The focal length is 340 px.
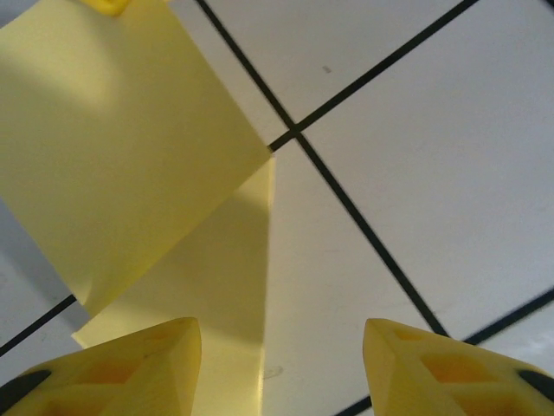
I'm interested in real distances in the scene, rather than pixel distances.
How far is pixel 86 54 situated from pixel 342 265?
4.59 inches

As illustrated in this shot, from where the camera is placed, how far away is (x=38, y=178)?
119 millimetres

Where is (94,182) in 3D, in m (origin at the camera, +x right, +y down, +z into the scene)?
(-0.063, -0.010, 0.118)

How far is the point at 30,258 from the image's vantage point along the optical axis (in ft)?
0.548

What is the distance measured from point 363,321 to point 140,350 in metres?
0.081

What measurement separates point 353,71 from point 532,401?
11.8cm

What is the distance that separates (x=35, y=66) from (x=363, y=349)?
0.141 metres

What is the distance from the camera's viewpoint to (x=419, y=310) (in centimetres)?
12.1

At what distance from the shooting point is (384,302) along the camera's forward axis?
12.4 cm

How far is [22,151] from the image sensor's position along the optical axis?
119 millimetres

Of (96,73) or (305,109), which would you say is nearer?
(96,73)

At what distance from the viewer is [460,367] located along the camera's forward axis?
0.236 ft

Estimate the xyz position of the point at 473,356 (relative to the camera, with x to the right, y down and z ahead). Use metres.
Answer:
(0.041, 0.030, 0.070)

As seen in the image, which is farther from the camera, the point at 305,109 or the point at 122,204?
the point at 305,109

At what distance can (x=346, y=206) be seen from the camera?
0.131m

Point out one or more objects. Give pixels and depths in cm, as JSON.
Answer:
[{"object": "paper", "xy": [130, 147], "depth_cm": 11.6}]

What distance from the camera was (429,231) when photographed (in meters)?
0.123
